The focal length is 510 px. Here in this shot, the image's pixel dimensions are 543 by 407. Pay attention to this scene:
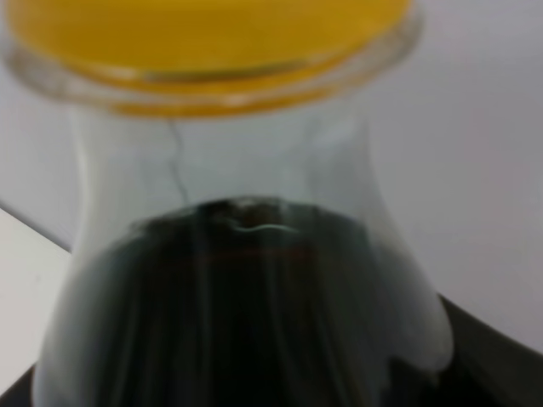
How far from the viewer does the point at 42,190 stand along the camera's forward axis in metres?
0.328

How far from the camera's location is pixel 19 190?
32.9 centimetres

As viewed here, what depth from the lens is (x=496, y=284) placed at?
0.299 meters

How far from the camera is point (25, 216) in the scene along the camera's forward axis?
1.064 ft

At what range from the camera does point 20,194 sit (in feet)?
1.077
